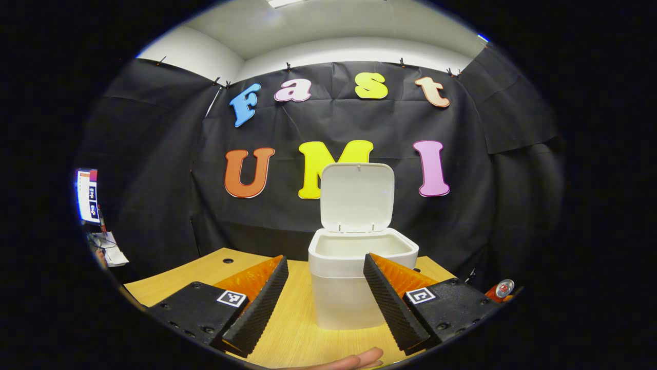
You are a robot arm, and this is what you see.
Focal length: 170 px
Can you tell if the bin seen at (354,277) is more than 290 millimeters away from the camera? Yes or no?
No.
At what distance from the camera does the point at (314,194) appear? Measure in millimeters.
693 millimeters.
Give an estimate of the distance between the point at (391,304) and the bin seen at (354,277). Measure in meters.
0.16 meters.
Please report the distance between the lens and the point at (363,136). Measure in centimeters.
70 centimeters.
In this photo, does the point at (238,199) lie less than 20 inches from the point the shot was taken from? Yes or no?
No.
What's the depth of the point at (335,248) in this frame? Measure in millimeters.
387 millimeters.
